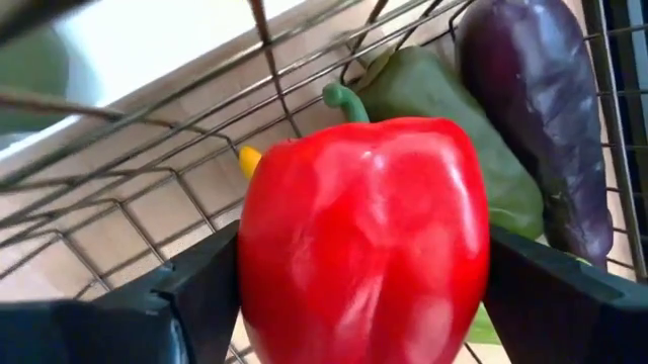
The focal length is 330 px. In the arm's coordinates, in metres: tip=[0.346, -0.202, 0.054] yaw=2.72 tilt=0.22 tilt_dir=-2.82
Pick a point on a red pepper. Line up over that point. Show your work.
Red pepper: at (366, 243)
Spot straight below the gripper: (354, 238)
Gap right in the picture ≈ -0.007 m, ignoring height (the point only appears right of the landing spot because of the viewpoint)
Gap up in the picture ≈ 0.013 m
Picture right, in the arm's axes = (cos(yaw), sin(yaw)) = (cos(2.72), sin(2.72)) = (-0.912, 0.409)
Picture up, in the arm's axes = (-sin(yaw), cos(yaw)) = (-0.409, -0.912)
Move = gap right · picture right + gap up · picture up = -0.007 · (-0.912, 0.409) + 0.013 · (-0.409, -0.912) = (0.001, -0.015) m
Target = tip + move = (0.346, -0.202) + (0.001, -0.015) = (0.347, -0.217) m
Distance to move = √(0.001² + (-0.015)²) = 0.015 m
Already lined up (within 0.02 m)? 0.015 < 0.02, so yes
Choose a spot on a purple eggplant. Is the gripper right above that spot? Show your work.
Purple eggplant: at (548, 111)
Spot straight below the gripper: (354, 238)
Gap right in the picture ≈ 0.082 m
Gap up in the picture ≈ 0.041 m
Picture right, in the arm's axes = (cos(yaw), sin(yaw)) = (cos(2.72), sin(2.72)) = (-0.912, 0.409)
Picture up, in the arm's axes = (-sin(yaw), cos(yaw)) = (-0.409, -0.912)
Move = gap right · picture right + gap up · picture up = 0.082 · (-0.912, 0.409) + 0.041 · (-0.409, -0.912) = (-0.092, -0.004) m
Target = tip + move = (0.346, -0.202) + (-0.092, -0.004) = (0.254, -0.206) m
Distance to move = √((-0.092)² + (-0.004)²) = 0.092 m
Lined up (within 0.02 m)? 0.092 ≥ 0.02, so no
